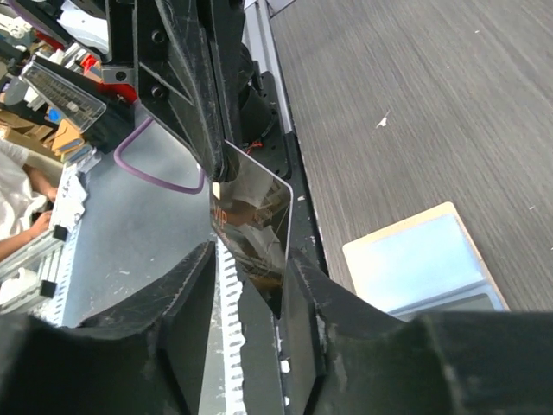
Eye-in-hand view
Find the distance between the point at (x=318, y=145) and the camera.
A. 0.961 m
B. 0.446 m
B
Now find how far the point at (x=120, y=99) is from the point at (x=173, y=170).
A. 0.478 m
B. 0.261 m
B
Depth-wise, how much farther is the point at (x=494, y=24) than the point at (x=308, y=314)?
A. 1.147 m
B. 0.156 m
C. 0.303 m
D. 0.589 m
C
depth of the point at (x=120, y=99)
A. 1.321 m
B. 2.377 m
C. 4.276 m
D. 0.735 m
D
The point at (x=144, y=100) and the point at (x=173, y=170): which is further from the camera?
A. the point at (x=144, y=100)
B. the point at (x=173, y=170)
B
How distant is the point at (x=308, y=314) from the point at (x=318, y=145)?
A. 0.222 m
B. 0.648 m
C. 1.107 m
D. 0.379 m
D
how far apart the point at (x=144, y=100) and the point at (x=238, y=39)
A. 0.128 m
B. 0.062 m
B
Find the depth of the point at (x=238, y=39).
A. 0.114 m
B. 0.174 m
B
